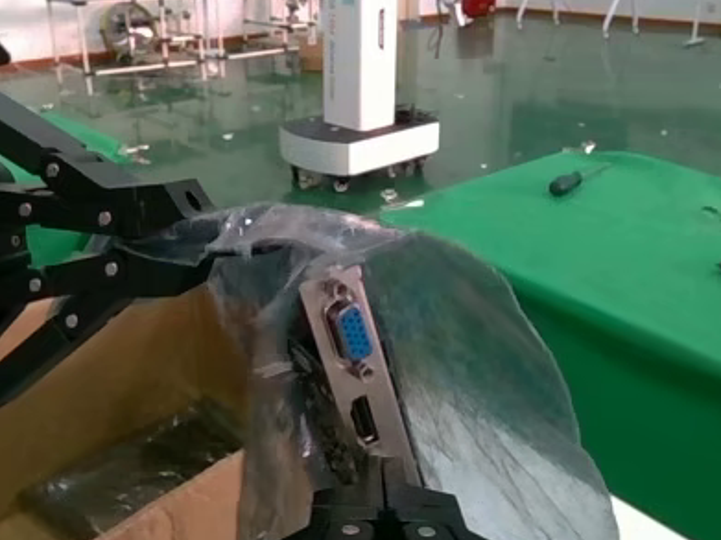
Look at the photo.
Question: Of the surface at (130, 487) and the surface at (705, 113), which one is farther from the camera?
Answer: surface at (705, 113)

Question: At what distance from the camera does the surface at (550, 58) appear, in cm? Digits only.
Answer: 595

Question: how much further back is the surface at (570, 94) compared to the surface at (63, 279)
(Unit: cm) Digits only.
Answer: 467

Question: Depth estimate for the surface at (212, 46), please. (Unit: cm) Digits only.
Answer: 601

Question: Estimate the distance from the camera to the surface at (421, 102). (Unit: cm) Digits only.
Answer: 473

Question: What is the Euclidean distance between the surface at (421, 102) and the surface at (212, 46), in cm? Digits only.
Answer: 225

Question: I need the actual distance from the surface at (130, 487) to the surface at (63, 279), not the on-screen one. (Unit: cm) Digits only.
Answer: 36

